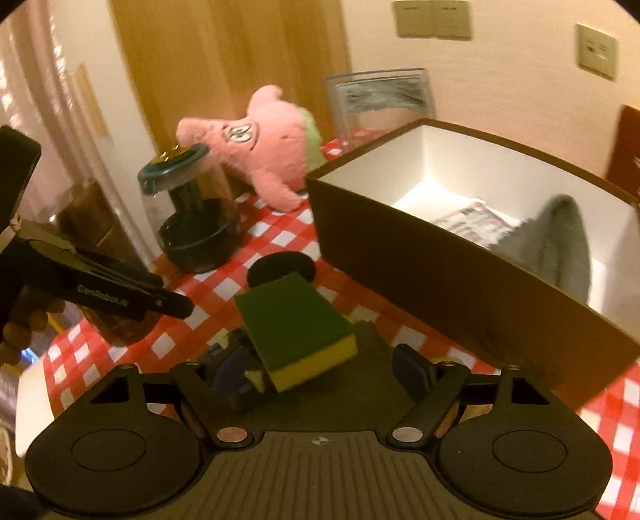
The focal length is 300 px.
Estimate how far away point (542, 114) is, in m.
0.384
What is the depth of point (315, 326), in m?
0.225
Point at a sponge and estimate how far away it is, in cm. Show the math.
Location: (299, 335)
Endpoints: (255, 347), (333, 308)
Size in the image = √((333 − 255)² + (347 − 308)²) = 87 px
True size ≈ 6.8 cm
Depth = focal length × true size / size in the image = 300 × 6.8 / 87 = 23.4 cm
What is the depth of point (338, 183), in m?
0.328
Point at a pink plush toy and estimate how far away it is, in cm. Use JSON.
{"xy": [274, 145], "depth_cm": 40.5}
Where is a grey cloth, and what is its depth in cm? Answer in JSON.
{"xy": [550, 244], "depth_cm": 24.4}
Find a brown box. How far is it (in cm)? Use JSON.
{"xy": [516, 304], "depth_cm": 17.9}
